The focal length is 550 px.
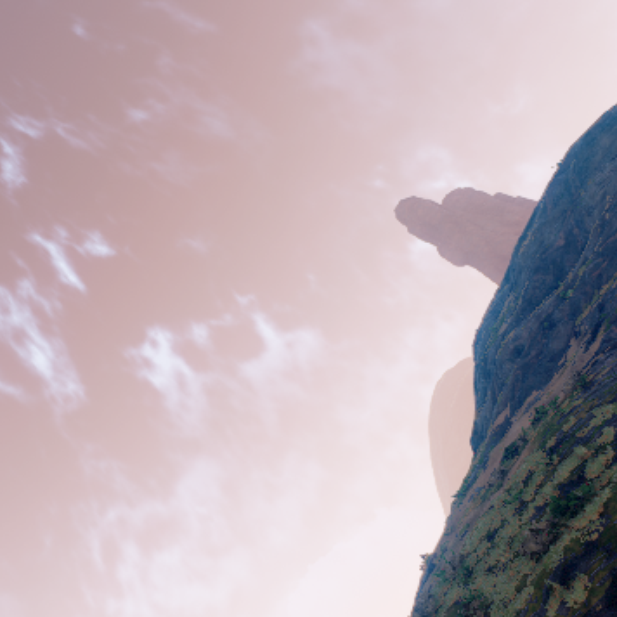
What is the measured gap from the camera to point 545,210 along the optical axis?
173 ft

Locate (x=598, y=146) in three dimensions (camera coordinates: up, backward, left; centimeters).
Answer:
(1173, -4586, -2128)

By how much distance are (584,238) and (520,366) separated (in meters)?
10.5

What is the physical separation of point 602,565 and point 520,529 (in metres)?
5.70

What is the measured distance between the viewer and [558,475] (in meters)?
18.0

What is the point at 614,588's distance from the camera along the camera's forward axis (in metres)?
10.8

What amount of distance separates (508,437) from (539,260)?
61.9ft

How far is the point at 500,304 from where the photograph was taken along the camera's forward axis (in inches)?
2375

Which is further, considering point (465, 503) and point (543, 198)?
point (543, 198)

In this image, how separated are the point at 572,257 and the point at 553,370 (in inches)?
455

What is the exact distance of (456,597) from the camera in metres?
17.6

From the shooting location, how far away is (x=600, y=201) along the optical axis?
134ft

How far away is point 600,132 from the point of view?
46.4 meters

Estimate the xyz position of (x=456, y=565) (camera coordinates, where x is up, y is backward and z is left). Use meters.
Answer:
(-9.06, -19.45, -5.06)

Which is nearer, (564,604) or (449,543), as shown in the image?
(564,604)

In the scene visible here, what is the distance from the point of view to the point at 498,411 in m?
38.2

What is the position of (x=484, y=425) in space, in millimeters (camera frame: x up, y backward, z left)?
(-9014, -42872, -12861)

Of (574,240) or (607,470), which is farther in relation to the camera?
(574,240)

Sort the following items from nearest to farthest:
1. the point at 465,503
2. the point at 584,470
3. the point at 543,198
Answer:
1. the point at 584,470
2. the point at 465,503
3. the point at 543,198

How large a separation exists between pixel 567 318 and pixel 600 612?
27379 mm

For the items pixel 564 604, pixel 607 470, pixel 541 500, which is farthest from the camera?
pixel 541 500

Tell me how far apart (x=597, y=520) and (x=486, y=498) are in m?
15.1

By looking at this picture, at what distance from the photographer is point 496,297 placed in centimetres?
6427
